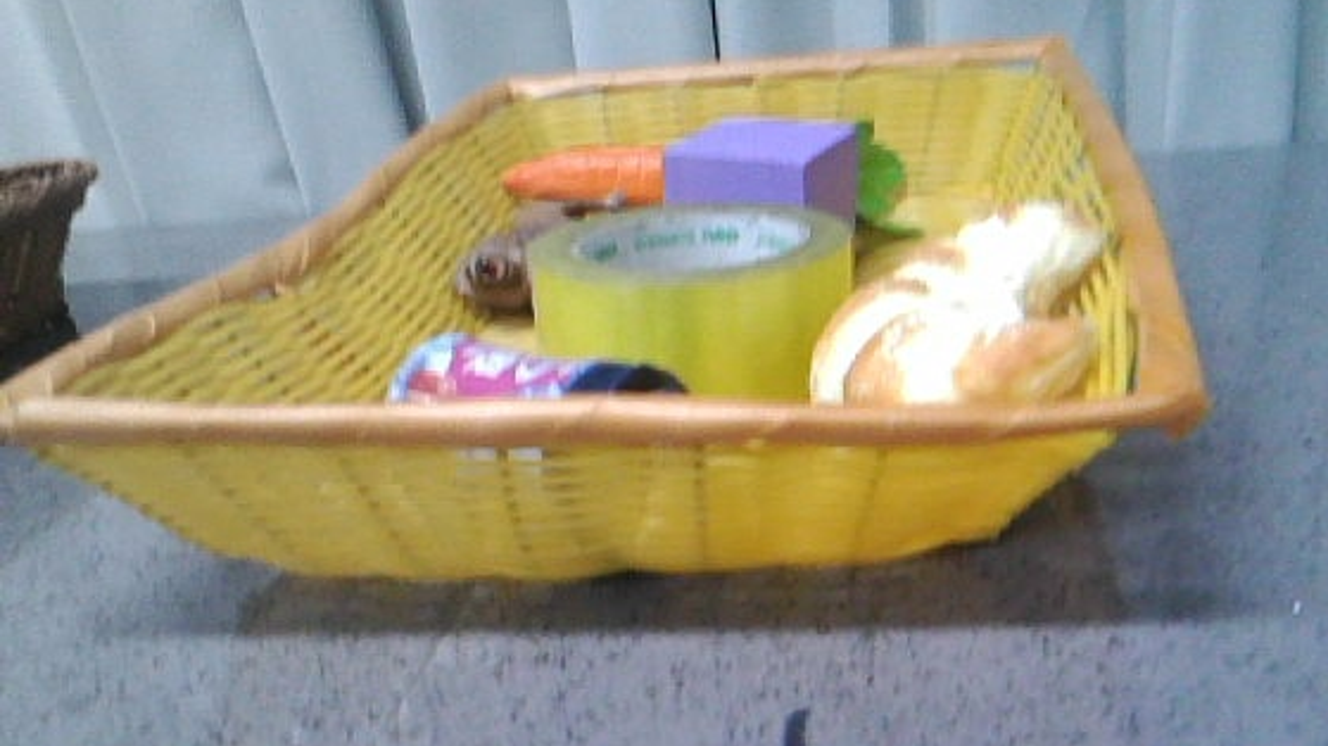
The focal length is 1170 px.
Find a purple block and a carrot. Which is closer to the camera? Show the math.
Purple block: at (742, 157), depth ≈ 44.1 cm
Carrot: at (595, 169), depth ≈ 54.4 cm
Compare the depths: 44.1 < 54.4
Answer: purple block
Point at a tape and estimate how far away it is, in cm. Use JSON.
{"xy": [716, 293], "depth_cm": 35.7}
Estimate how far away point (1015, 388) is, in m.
0.28
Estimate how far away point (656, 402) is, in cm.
25.5
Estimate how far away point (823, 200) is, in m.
0.45
